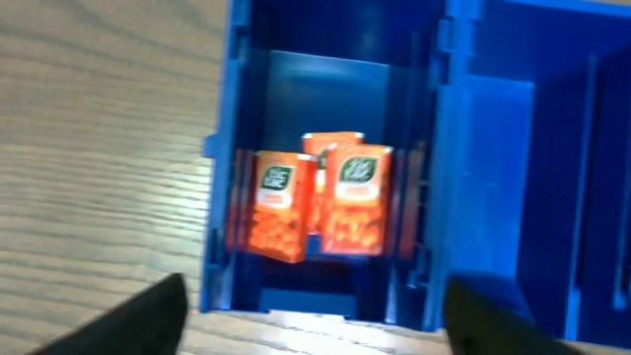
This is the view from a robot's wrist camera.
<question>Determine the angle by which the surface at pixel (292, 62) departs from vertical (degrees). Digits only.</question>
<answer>89</answer>
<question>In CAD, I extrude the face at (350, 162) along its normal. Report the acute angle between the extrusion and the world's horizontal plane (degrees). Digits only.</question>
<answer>79</answer>
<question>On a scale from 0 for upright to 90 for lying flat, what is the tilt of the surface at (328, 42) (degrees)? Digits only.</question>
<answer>5</answer>
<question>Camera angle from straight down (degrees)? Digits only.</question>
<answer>4</answer>
